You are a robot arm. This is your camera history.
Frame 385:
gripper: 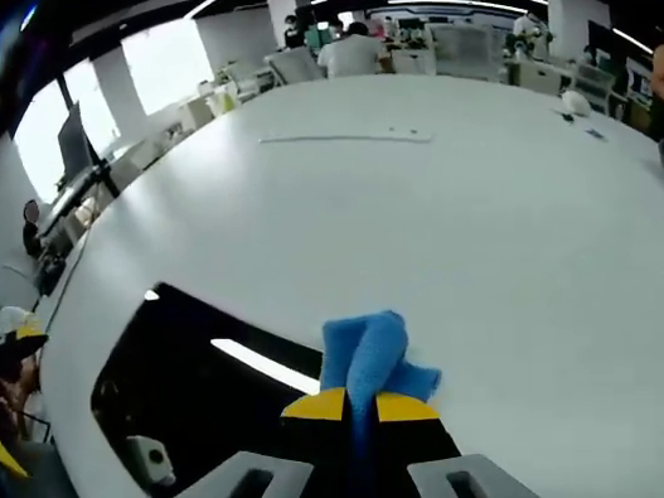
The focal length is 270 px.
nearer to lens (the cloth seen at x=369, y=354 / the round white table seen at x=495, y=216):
cloth
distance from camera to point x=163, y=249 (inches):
10.9
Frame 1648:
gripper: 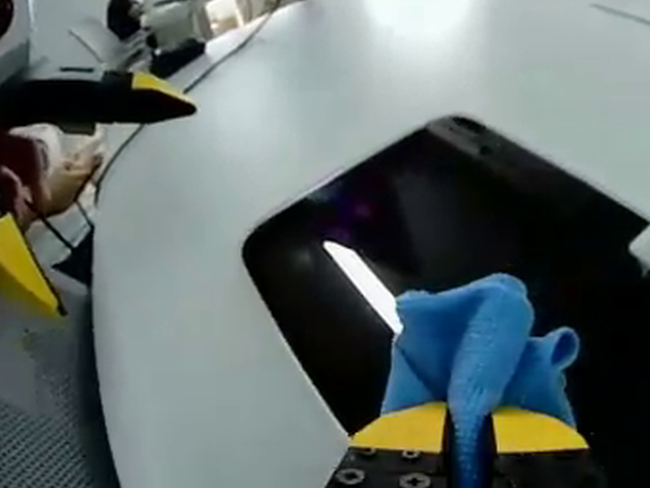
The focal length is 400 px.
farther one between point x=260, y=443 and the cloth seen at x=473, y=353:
point x=260, y=443
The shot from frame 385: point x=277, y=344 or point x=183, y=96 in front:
point x=277, y=344
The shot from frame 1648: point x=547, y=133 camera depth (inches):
8.1
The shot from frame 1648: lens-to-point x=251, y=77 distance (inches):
16.2
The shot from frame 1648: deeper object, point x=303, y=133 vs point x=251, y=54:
point x=251, y=54
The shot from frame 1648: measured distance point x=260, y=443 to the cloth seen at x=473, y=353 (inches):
3.7
